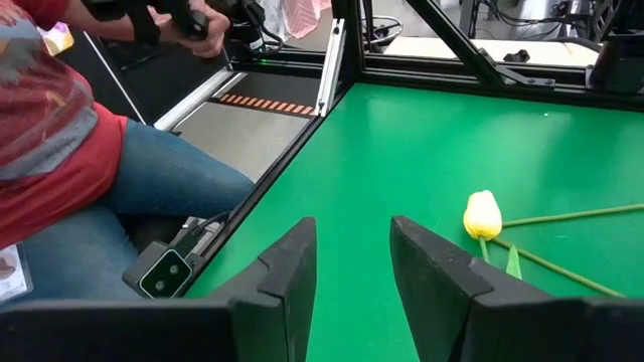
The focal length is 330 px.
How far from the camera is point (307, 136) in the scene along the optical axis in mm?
483

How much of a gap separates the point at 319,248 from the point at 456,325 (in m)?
0.278

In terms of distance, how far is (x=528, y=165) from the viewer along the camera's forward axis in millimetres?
367

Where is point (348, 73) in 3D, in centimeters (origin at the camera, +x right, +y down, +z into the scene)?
(4.8, -18.1, 55.9)

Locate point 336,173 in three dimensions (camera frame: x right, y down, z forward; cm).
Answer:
(2.0, -0.8, 41.5)

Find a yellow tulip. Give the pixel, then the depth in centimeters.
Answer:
(482, 213), 29.1 centimeters

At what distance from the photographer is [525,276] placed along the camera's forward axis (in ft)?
0.915

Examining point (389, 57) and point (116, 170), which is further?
point (389, 57)

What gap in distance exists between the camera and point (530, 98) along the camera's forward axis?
17.57 inches

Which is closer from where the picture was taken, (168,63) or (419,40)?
(419,40)

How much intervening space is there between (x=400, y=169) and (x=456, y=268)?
33.8 centimetres

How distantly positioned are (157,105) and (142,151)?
6.248 feet

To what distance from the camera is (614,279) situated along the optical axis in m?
0.264

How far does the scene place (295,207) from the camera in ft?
1.266

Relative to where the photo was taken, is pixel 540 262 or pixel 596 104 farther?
pixel 596 104

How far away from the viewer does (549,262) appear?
0.918 ft

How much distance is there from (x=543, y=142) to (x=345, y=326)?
31.9 cm

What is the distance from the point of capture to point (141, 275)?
0.938 feet
